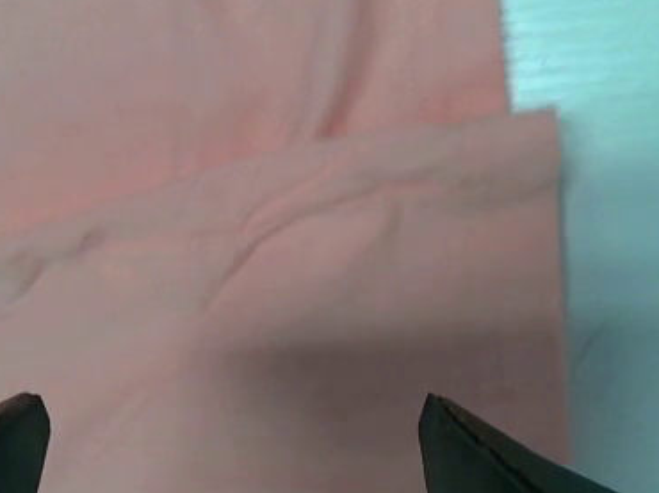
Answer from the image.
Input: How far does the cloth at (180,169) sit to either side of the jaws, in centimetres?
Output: 2.2 left
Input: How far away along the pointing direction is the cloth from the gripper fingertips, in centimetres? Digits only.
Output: 10.8
